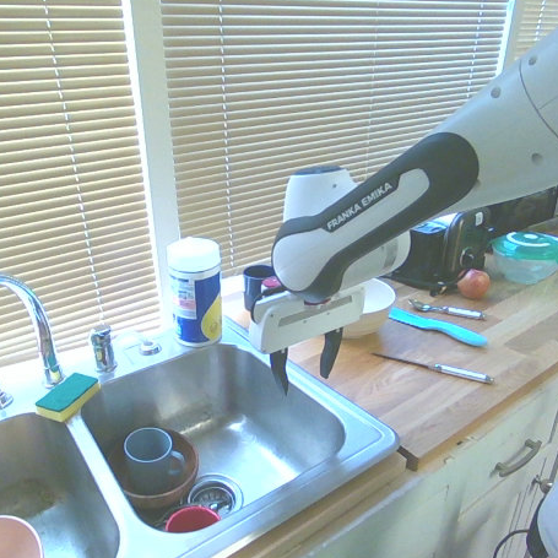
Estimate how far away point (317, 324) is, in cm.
73.1
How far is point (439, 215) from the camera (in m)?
0.437
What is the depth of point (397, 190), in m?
0.439
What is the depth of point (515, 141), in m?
0.384
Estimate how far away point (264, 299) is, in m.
0.682
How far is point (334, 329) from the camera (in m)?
0.765
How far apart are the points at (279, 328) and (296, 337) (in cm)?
4.1
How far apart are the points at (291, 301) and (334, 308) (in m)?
0.087
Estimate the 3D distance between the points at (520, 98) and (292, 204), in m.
0.302
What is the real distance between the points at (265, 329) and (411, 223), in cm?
29.1
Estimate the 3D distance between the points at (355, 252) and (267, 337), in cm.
24.1
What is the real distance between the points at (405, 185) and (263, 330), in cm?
31.1
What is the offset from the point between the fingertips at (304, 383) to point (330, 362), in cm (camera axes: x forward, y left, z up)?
-0.4, -4.1, 3.5
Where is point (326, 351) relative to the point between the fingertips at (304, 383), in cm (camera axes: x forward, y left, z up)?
-0.5, -3.5, 5.3
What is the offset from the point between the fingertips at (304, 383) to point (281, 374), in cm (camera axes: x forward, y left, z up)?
-4.8, 4.5, 2.4
